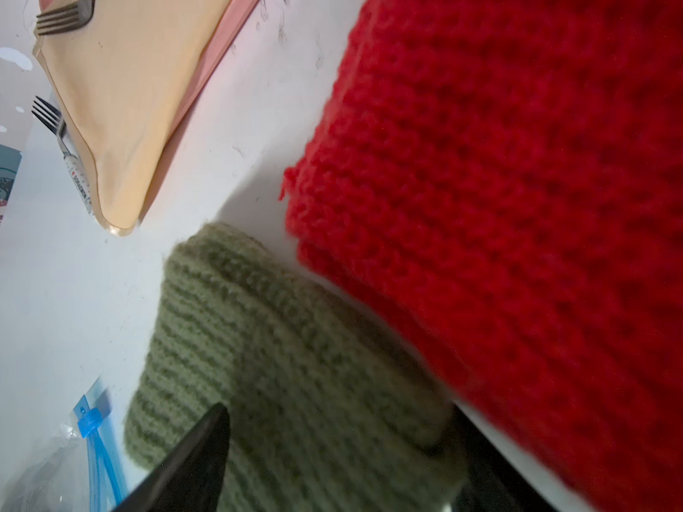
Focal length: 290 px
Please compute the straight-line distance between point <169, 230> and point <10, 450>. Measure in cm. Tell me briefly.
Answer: Looks like 44.3 cm.
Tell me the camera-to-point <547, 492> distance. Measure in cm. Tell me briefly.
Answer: Maybe 8.1 cm.
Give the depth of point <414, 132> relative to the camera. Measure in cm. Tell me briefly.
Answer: It's roughly 7.9 cm from the lens.
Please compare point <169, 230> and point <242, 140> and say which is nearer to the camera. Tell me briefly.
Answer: Point <242, 140> is the nearer one.
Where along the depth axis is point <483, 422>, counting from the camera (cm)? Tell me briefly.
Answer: Roughly 8.5 cm.
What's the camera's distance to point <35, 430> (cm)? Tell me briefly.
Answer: Roughly 31.3 cm from the viewpoint.
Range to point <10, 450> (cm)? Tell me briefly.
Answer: Approximately 35.7 cm.
